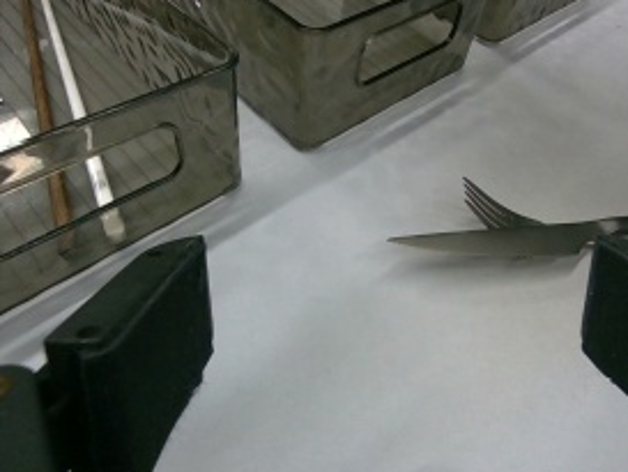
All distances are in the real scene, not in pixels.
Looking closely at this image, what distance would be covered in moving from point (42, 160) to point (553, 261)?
23.0cm

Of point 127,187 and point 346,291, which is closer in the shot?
point 346,291

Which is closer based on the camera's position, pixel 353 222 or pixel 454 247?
pixel 454 247

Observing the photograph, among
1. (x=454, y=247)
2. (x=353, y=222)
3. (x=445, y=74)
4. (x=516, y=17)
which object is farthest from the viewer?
(x=516, y=17)

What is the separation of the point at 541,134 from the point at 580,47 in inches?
4.85

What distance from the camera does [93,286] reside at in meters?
0.227

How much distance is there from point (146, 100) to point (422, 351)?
0.151 m

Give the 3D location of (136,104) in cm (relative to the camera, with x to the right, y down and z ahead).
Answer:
(-6.4, -4.8, 18.7)

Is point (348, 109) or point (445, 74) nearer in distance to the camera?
point (348, 109)

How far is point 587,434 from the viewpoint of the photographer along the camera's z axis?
197mm

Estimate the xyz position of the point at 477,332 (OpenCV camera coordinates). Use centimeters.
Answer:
(7.5, 4.4, 22.2)

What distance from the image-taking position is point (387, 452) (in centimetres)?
19.1

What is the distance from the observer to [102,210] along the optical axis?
0.700ft

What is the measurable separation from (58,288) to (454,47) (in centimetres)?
26.1

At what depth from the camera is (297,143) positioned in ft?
0.920

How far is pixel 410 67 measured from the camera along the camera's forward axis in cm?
29.4

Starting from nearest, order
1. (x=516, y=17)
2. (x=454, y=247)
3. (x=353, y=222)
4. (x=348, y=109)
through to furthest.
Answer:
(x=454, y=247), (x=353, y=222), (x=348, y=109), (x=516, y=17)

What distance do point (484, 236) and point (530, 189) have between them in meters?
0.064

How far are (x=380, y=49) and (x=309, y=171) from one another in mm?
125

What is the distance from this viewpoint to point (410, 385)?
0.678 feet

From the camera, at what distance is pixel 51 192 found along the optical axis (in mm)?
245

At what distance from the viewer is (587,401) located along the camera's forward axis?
0.205 metres

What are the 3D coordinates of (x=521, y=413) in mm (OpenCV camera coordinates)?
(86, 74, 201)
